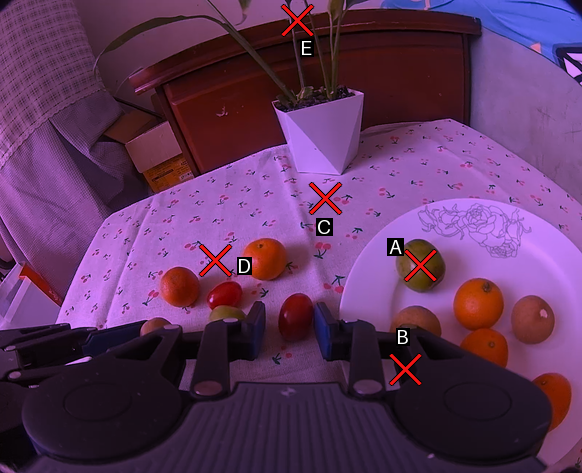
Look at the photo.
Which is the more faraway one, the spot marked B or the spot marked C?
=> Probably the spot marked C.
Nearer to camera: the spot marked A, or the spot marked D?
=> The spot marked A.
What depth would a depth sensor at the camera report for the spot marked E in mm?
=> Approximately 230 mm.
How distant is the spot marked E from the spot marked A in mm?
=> That's roughly 286 mm.
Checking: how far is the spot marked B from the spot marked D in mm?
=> The distance is about 193 mm.
